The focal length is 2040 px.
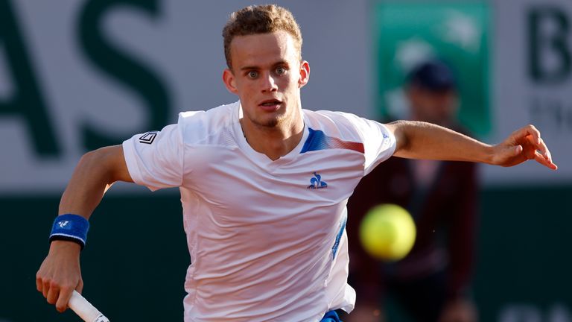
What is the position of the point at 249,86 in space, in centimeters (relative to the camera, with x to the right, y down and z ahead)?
(-16, -32, 882)

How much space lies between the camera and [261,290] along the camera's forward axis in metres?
9.13

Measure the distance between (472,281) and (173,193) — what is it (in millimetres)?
2750

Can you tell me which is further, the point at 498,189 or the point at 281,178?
the point at 498,189

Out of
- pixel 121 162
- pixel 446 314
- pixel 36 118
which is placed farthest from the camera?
pixel 36 118

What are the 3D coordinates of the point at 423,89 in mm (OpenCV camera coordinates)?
(923, -478, 13680)

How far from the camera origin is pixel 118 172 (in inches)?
340

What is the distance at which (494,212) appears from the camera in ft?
57.0

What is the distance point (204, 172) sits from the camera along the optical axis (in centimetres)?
877

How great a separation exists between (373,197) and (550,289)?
5.50 m

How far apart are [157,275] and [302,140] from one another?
24.6ft

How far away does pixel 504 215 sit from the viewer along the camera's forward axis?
17422mm

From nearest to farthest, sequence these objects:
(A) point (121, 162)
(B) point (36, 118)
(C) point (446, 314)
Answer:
(A) point (121, 162) → (C) point (446, 314) → (B) point (36, 118)

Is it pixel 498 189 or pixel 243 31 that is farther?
pixel 498 189

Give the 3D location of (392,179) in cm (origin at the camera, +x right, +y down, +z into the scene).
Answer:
(68, 12, 1302)

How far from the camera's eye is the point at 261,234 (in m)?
8.98

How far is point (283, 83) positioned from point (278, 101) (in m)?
0.10

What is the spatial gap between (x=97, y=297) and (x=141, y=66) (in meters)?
1.89

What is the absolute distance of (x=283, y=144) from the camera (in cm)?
912

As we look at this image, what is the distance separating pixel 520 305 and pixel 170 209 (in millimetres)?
3212

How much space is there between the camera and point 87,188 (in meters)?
8.36

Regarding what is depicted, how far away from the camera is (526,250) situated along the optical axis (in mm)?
17531

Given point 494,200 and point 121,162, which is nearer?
point 121,162
